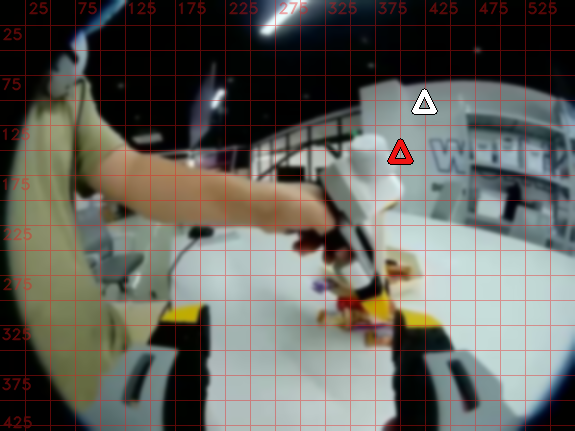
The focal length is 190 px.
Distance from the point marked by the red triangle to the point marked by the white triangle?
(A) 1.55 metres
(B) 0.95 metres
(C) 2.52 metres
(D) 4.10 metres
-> (B)
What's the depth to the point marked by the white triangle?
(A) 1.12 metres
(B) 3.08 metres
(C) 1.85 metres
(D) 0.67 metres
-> (C)
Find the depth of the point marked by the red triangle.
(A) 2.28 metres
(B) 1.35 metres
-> (A)
